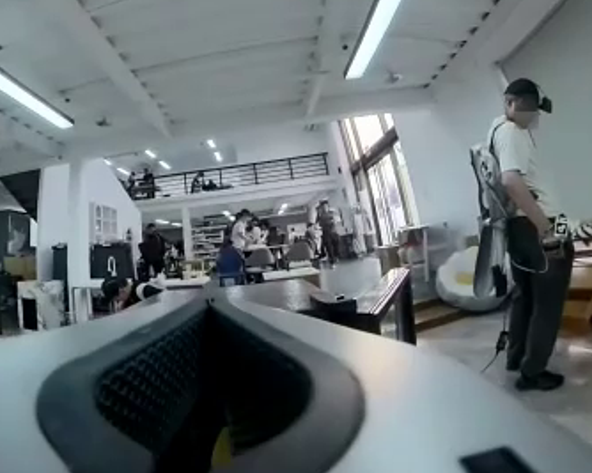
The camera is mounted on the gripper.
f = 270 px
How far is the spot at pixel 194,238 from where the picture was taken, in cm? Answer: 440.7 cm
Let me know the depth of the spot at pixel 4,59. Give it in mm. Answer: 1040 mm
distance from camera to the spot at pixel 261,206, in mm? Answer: 4713 mm
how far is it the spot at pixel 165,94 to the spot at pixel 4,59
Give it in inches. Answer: 65.6 in
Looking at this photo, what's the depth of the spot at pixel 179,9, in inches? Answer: 52.4 in
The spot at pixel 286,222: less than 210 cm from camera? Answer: no
